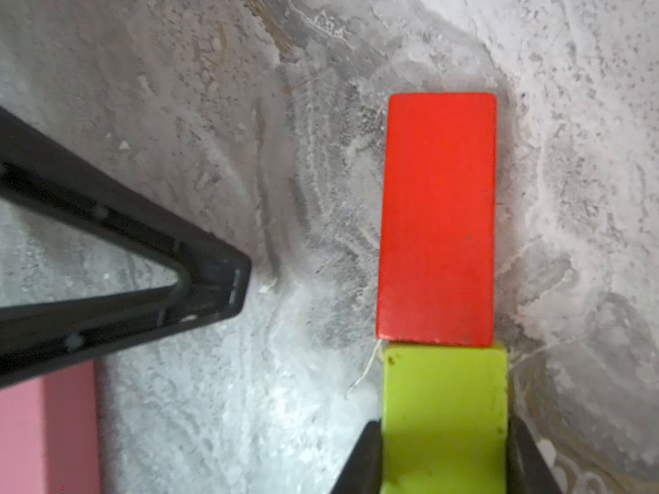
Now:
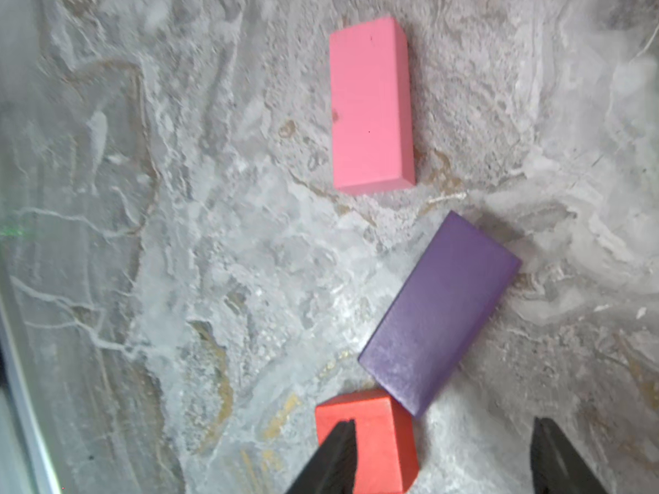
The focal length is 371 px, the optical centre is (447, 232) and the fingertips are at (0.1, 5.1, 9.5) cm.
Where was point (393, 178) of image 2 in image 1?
out of view
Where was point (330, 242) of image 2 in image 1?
out of view
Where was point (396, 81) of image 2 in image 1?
[42, 455]
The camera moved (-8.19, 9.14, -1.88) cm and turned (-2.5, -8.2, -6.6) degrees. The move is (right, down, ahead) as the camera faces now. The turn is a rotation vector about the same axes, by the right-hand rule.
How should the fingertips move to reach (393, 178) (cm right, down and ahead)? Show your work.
Same point in image 1: out of view, so can't triangulate
Estimated depth ~ 13.4 cm
Right of the camera ~ -1.9 cm
Down from the camera ~ -1.8 cm
From the fingertips = (right, down, depth) - fingertips = (-1.9, -1.8, 13.4) - (0.1, 5.1, 9.5) = (-2.0, -6.9, 3.9) cm
Between the fingers? no
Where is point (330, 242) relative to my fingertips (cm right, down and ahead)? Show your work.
Same point in image 1: out of view, so can't triangulate
Estimated depth ~ 15.3 cm
Right of the camera = (x - centre x) * depth / focal length = (330 - 447) * 15.3 / 371 = -4.8 cm
Down from the camera = (y - centre y) * depth / focal length = (242 - 232) * 15.3 / 371 = 0.4 cm
From the fingertips = (right, down, depth) - fingertips = (-4.8, 0.4, 15.3) - (0.1, 5.1, 9.5) = (-4.9, -4.7, 5.8) cm
Between the fingers? no
